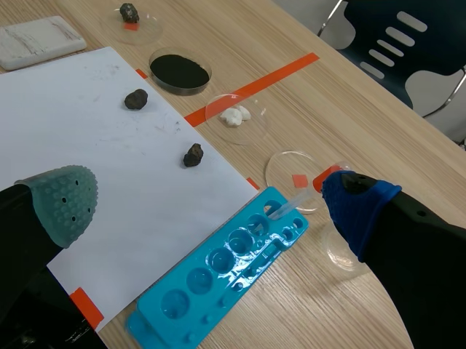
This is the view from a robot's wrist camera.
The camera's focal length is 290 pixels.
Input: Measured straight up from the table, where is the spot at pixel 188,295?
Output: 3 inches
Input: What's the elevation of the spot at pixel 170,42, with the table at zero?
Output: 0 inches
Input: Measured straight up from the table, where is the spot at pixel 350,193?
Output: 8 inches
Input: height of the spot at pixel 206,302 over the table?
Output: 3 inches
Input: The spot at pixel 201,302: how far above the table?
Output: 3 inches
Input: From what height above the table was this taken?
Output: 11 inches
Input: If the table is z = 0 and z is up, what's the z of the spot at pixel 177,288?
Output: 3 inches
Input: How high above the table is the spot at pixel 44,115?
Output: 0 inches
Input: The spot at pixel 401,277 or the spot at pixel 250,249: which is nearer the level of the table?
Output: the spot at pixel 250,249
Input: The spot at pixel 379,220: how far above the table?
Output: 9 inches
